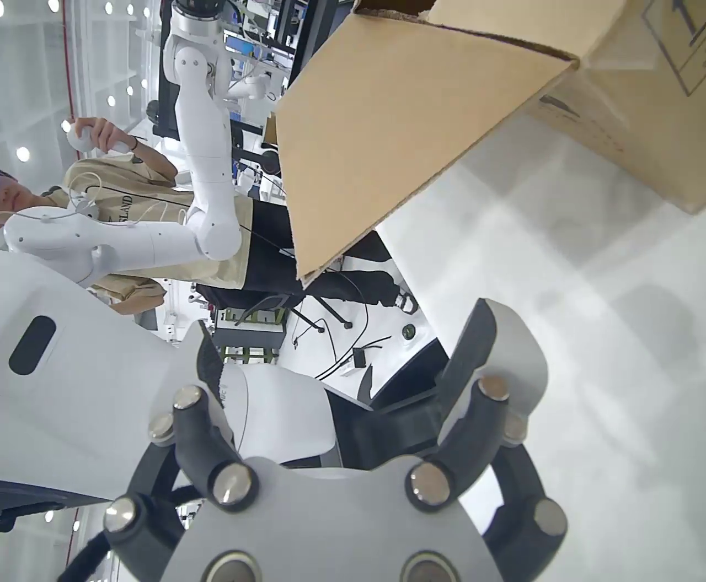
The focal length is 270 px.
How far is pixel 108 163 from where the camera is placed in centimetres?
78.9

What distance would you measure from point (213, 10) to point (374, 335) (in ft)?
4.79

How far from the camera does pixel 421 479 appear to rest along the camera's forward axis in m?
0.06

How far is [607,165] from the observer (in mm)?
187

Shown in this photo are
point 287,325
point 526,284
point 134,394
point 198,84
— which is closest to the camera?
point 526,284

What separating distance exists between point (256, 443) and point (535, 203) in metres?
0.47

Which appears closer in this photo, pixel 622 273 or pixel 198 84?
pixel 622 273

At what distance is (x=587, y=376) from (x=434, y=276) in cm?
18.9

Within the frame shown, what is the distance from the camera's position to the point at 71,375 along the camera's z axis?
0.27 meters

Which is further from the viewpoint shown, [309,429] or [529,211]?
[309,429]

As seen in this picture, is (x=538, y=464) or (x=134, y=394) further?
(x=134, y=394)

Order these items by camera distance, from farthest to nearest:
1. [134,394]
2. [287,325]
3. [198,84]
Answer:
[287,325], [198,84], [134,394]

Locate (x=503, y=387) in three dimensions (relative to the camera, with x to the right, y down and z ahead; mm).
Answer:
(44, 28, 74)

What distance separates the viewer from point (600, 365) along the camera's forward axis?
180mm

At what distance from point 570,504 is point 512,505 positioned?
20.4 centimetres

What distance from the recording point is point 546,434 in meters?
0.21

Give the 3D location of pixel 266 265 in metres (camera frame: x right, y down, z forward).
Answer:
(-0.306, -0.089, 1.012)

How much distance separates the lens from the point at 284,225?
1045mm

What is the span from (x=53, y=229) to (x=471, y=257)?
0.63m

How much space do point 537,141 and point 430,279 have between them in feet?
0.61

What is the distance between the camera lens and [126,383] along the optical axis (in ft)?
1.04

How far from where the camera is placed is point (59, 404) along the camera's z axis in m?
0.26

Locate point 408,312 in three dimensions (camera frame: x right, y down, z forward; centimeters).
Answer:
(30.7, 11.7, 131.9)
